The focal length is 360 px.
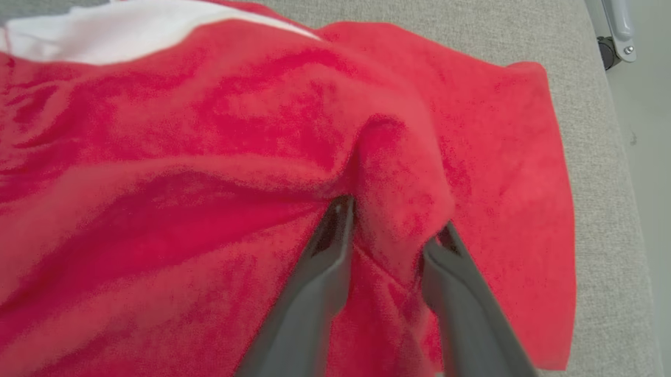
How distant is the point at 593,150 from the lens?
20.5 cm

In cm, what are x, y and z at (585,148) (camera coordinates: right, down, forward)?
(15.0, -2.4, 20.4)

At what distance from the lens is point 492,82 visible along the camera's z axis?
0.577ft

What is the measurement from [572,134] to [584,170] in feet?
0.076

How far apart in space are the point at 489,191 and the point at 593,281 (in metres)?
0.088

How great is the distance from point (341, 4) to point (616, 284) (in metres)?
0.220

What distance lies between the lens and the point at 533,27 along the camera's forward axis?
229 mm

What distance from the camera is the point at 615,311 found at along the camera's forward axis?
182 millimetres

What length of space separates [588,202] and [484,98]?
9.0 centimetres

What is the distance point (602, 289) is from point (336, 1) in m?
0.217

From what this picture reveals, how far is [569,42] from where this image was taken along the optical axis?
23.2 centimetres

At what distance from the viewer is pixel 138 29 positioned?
129mm

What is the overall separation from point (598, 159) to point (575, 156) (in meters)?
0.017

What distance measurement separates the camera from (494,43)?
0.215 m

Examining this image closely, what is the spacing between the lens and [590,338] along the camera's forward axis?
0.176 metres

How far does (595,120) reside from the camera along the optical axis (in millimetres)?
212

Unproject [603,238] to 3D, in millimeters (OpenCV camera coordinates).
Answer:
(150, 28, 190)

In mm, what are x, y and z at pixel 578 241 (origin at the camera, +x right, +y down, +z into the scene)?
(132, 29, 187)
